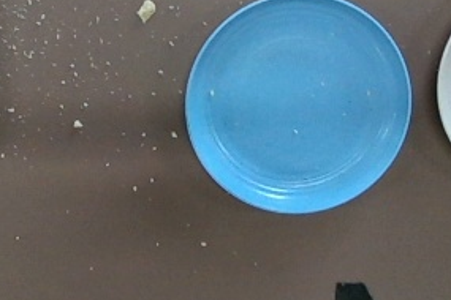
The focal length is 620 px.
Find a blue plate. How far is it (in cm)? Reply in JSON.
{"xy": [301, 86], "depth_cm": 55.2}
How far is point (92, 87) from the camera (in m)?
0.56
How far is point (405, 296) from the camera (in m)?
0.58
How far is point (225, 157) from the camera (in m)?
0.56
